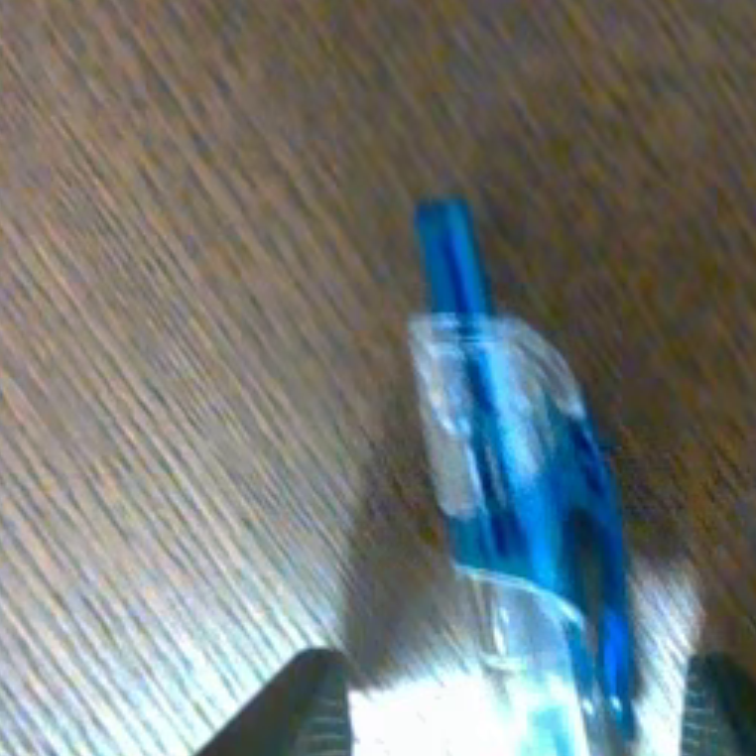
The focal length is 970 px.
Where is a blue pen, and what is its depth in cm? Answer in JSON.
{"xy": [516, 459], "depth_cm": 8.8}
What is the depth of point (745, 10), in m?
0.09
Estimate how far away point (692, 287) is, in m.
0.09
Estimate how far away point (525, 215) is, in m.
0.09
